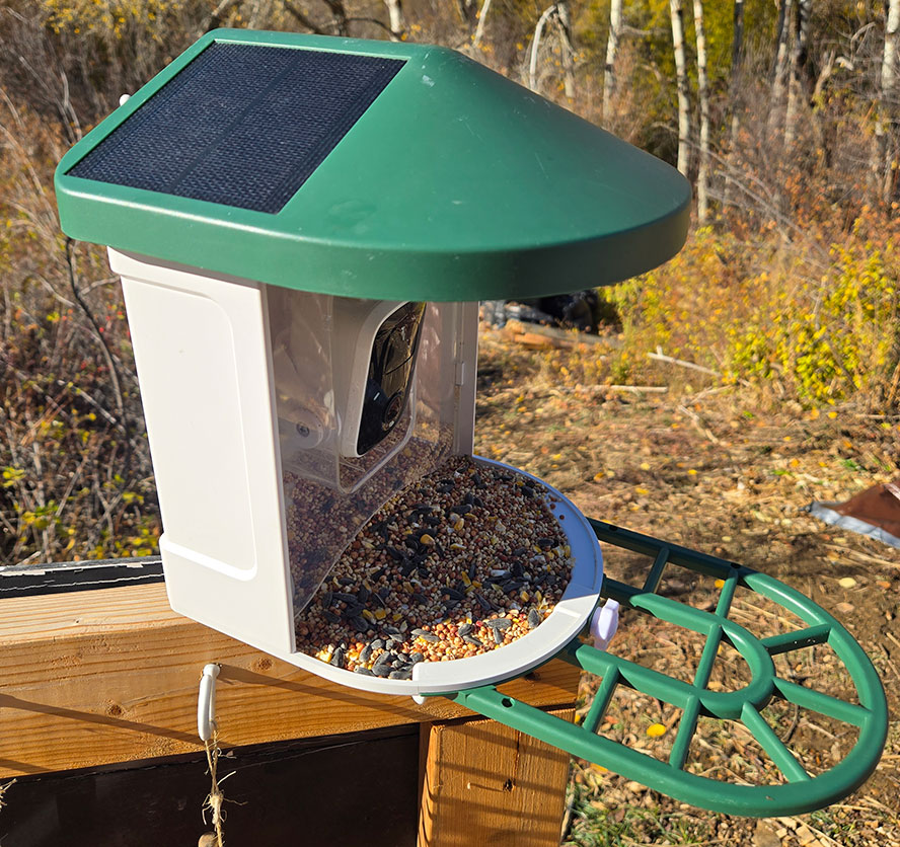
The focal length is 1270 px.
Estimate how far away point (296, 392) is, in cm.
49.8
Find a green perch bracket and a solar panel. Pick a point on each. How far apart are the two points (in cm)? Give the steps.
Green perch bracket: pixel (705, 698), depth ≈ 44.6 cm
Solar panel: pixel (241, 125), depth ≈ 41.8 cm
Offset in the image plane ≈ 25.1 cm
Depth offset = 44.6 - 41.8 = 2.8 cm
Total distance = sqrt(offset in the image plane^2 + depth offset^2) = sqrt(25.1^2 + 2.8^2) = 25.3 cm
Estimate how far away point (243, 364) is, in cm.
42.5
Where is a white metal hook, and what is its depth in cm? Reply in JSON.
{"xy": [207, 702], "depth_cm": 46.6}
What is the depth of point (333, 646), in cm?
47.9
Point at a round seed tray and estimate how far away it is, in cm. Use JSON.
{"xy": [515, 651], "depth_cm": 47.5}
